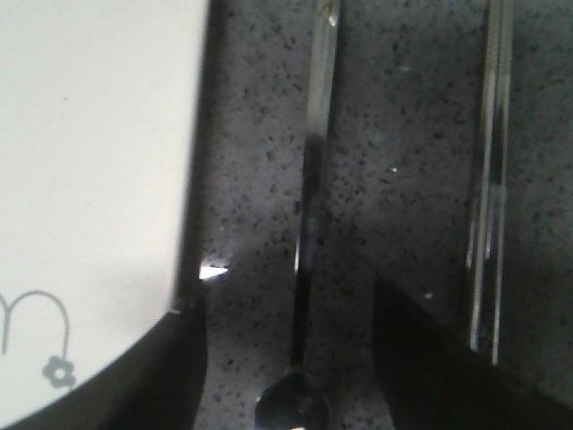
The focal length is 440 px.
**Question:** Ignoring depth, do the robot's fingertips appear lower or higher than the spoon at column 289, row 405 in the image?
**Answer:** Higher.

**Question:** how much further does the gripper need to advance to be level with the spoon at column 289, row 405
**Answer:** Approx. 0.013 meters.

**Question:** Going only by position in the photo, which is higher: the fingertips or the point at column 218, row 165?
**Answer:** The point at column 218, row 165.

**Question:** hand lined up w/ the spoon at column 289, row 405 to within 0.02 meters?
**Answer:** No

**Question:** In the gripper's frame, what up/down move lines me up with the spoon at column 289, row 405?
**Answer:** Down by 0.039 meters.

